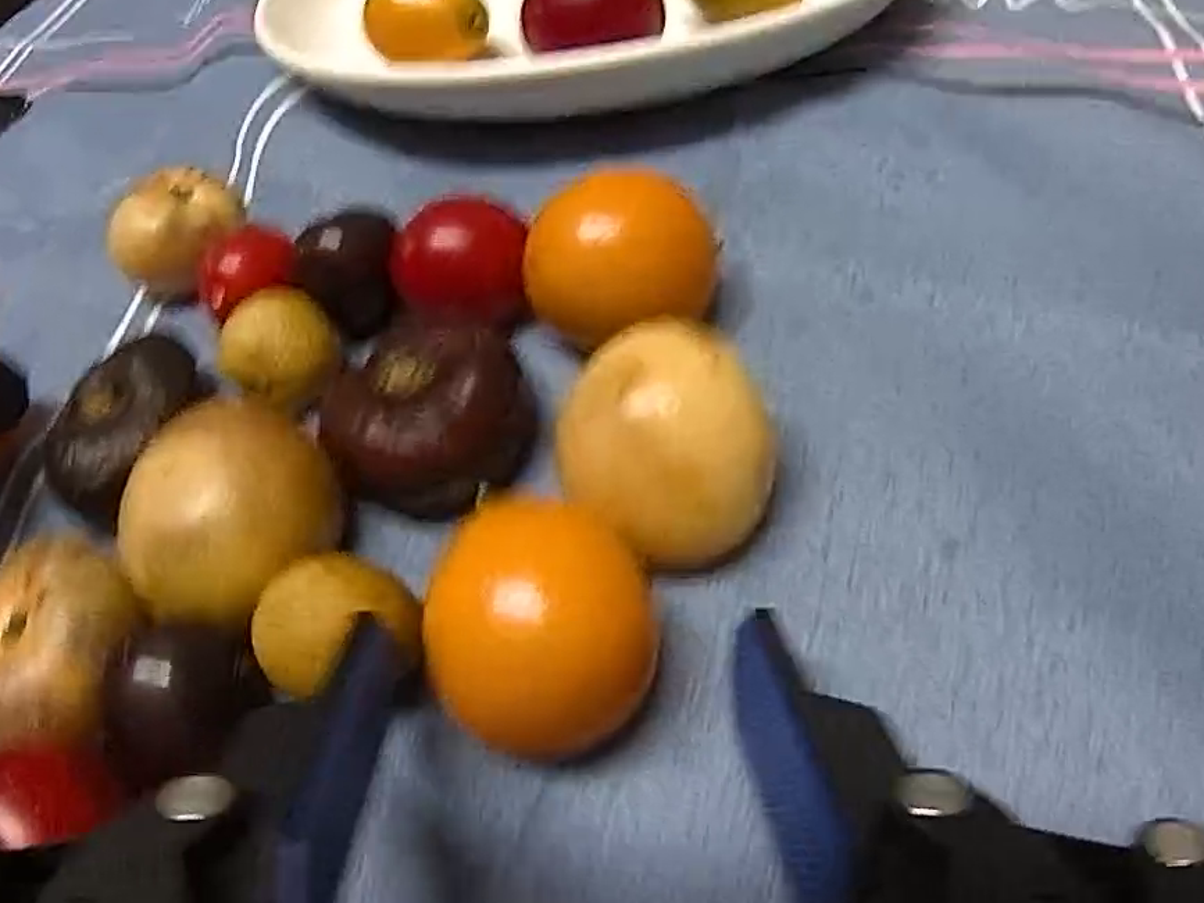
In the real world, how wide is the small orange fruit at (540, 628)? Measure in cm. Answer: 3.4 cm
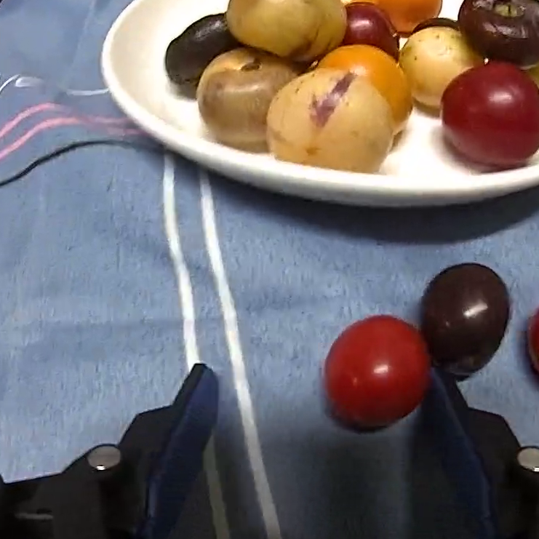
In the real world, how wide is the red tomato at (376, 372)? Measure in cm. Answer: 2.7 cm
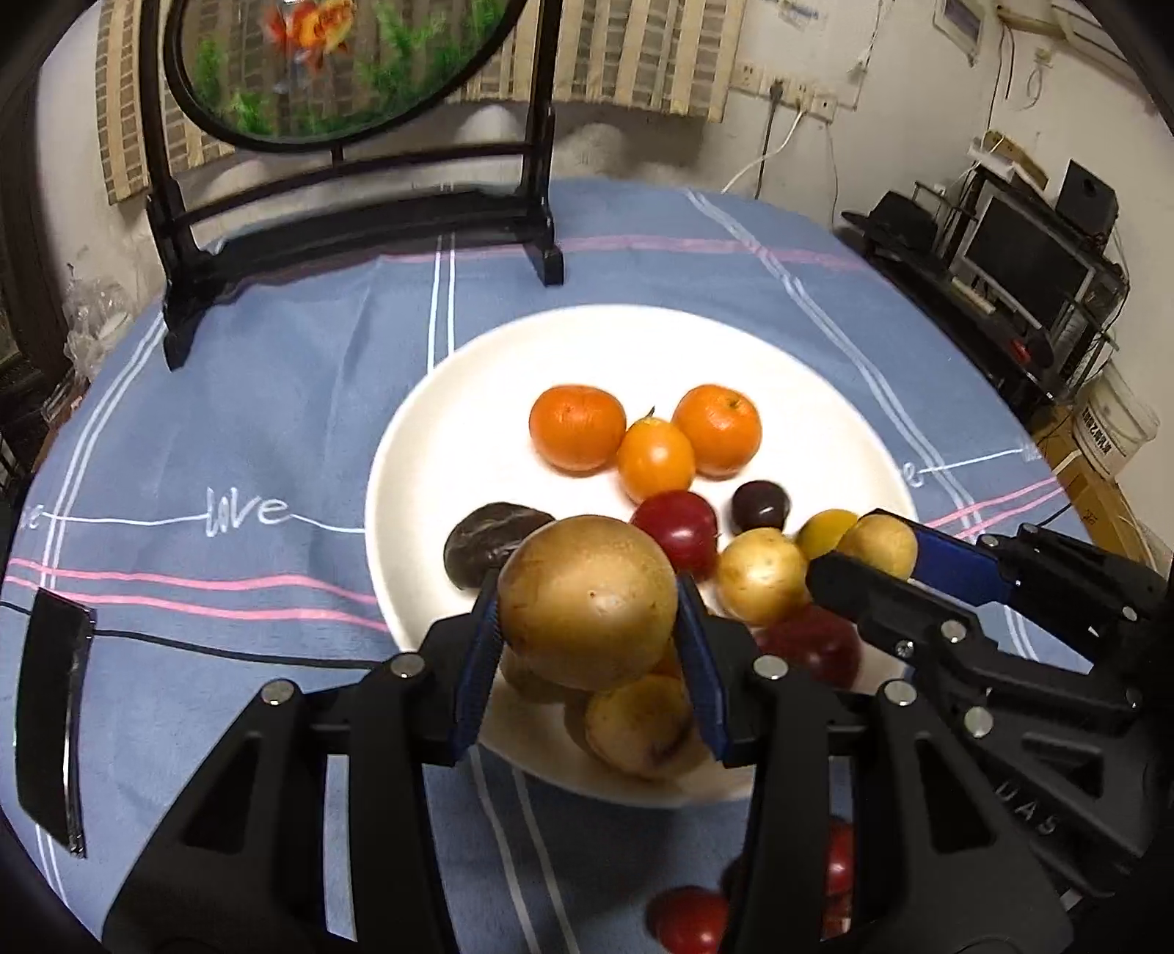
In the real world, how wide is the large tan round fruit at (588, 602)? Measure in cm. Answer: 4.4 cm
